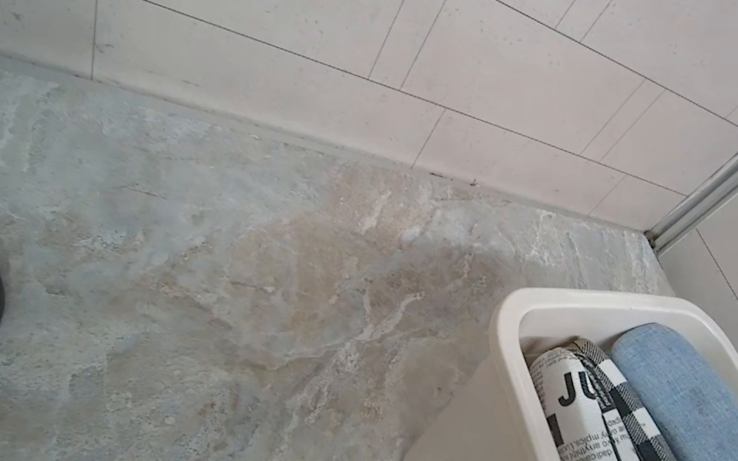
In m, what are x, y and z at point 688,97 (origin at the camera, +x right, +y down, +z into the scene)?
(0.391, -0.153, 0.587)

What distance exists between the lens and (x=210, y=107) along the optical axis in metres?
0.53

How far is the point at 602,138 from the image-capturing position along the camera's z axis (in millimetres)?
621

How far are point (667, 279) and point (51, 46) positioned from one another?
755 mm

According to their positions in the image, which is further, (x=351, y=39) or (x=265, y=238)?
(x=351, y=39)

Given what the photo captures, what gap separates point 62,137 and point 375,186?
26.3 centimetres

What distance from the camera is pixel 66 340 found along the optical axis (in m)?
0.35

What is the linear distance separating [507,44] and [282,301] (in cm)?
32.7

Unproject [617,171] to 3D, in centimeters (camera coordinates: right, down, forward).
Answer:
(34.0, -7.4, 66.5)

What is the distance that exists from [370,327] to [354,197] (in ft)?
0.45

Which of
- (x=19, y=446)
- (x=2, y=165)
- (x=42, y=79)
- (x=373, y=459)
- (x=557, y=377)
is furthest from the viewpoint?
(x=42, y=79)

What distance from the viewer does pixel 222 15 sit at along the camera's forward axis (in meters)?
0.49

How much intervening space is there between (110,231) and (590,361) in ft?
1.12

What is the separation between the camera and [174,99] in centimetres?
51.5

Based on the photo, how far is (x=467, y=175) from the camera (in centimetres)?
64.7

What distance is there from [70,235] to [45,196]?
36 millimetres

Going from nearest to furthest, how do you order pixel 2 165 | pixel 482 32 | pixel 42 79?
pixel 2 165 < pixel 42 79 < pixel 482 32

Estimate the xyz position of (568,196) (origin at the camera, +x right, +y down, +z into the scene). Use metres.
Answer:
(0.281, -0.044, 0.692)

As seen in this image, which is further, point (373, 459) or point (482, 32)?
point (482, 32)

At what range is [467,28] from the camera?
0.51 m

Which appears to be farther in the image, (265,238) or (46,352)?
(265,238)

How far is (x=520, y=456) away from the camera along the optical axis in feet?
0.80

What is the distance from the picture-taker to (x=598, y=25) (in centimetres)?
51.2
